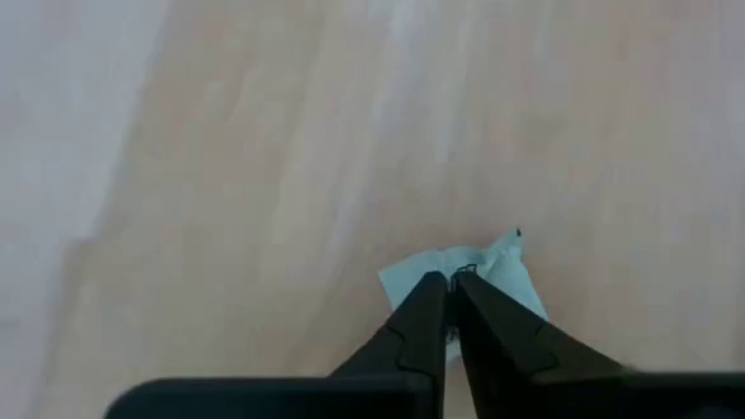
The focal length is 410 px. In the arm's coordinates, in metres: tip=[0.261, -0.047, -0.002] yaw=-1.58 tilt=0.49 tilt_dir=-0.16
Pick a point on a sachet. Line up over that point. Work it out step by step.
Sachet: at (508, 252)
Spot straight below the gripper: (440, 282)
Error right in the image: about 0.020 m
Error up in the image: about 0.009 m
Image right, in the arm's axes = (cos(yaw), sin(yaw)) = (cos(-1.58), sin(-1.58)) = (-0.009, -1.000)
Image up, in the arm's axes = (-sin(yaw), cos(yaw)) = (1.000, -0.009)
Move = error right * image right + error up * image up = 0.020 * (-0.009, -1.000) + 0.009 * (1.000, -0.009) = (0.009, -0.020) m
Target = tip + move = (0.261, -0.047) + (0.009, -0.020) = (0.270, -0.067) m
Distance to move = sqrt(0.009^2 + (-0.020)^2) = 0.022 m
Already lined up (within 0.02 m)? 0.022 >= 0.02, so no
